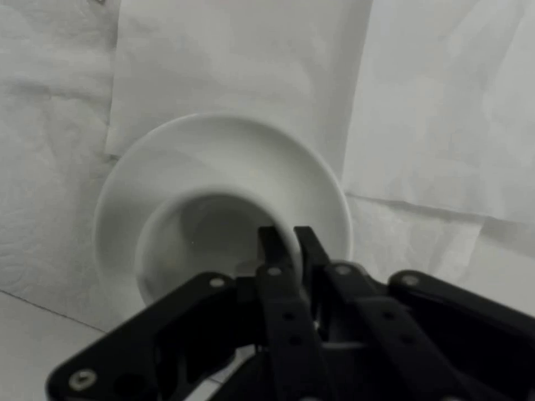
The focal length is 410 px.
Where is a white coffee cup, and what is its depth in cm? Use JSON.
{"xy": [197, 238], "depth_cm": 20.6}
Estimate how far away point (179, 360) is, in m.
0.103
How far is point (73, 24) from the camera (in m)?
0.206
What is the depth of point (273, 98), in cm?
20.1
